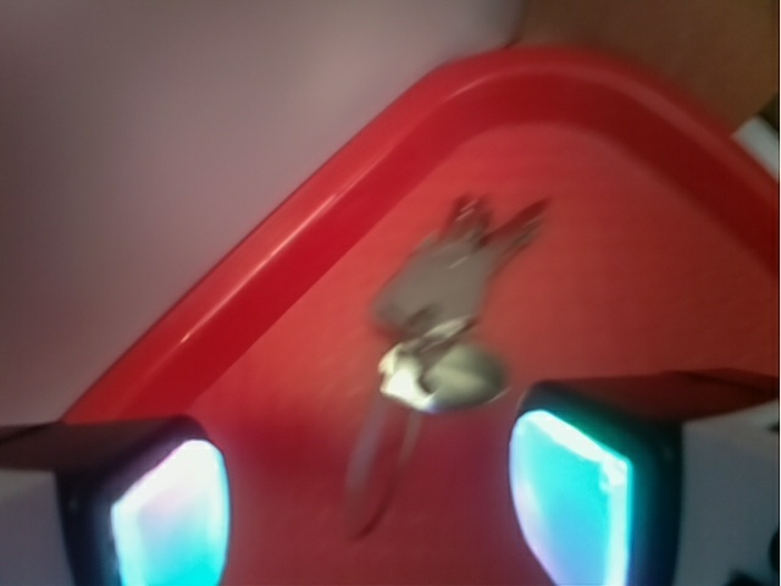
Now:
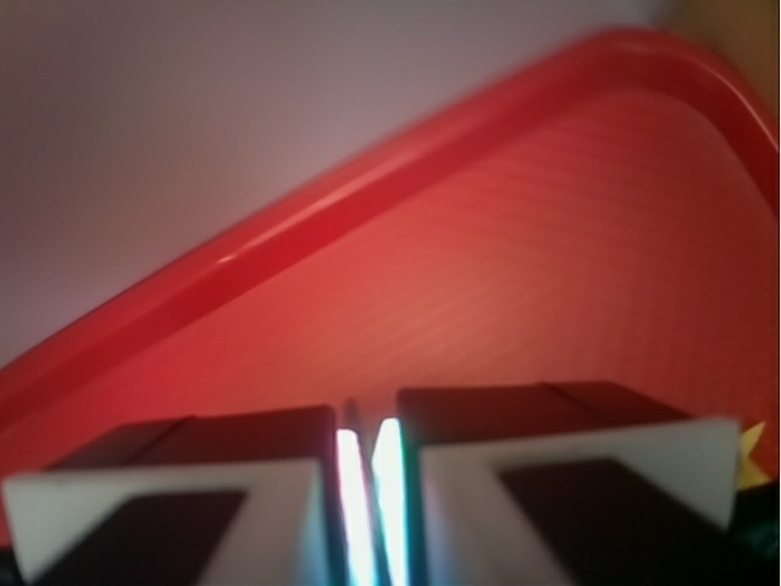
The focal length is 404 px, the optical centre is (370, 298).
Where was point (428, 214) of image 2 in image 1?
[279, 347]
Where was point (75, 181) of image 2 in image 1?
out of view
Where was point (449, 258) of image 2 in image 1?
[317, 399]
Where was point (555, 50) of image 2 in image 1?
[381, 107]
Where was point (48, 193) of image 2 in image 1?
out of view
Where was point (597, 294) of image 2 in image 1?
[513, 399]
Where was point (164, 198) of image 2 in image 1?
out of view
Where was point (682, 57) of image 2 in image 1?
[545, 68]
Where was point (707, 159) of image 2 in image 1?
[609, 183]
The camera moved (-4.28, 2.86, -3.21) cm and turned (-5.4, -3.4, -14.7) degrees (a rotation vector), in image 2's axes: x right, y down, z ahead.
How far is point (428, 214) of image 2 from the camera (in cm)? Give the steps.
In image 1: (279, 347)
Lens distortion: small
With the camera's turn undone = (279, 347) rotated by (5.4, 3.4, 14.7) degrees = (300, 288)
Disparity in x = 300 − 428 = -128 px
Pixels from centre = 300 − 370 = -70 px
Depth = (focal length × move right − pixels from centre × move ahead) ÷ disparity = (404 × (-4.28) − (-70) × (-3.21)) ÷ (-128) = (-1729.12 − 224.7) ÷ (-128) = -1953.82 ÷ (-128) = 15.3 cm
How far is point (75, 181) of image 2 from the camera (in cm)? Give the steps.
In image 1: out of view, so can't triangulate
Depth by eye ≈ 15.7 cm
